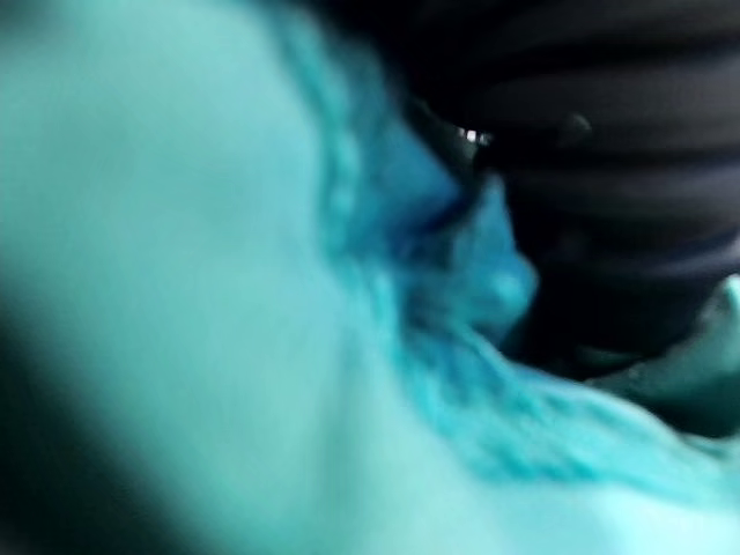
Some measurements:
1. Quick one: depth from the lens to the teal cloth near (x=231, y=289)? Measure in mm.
50 mm.
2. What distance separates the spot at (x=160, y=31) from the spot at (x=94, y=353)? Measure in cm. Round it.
5 cm.
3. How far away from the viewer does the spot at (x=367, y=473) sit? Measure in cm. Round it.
5 cm.
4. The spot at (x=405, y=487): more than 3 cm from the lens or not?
Yes.
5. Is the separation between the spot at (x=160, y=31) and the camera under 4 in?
Yes.
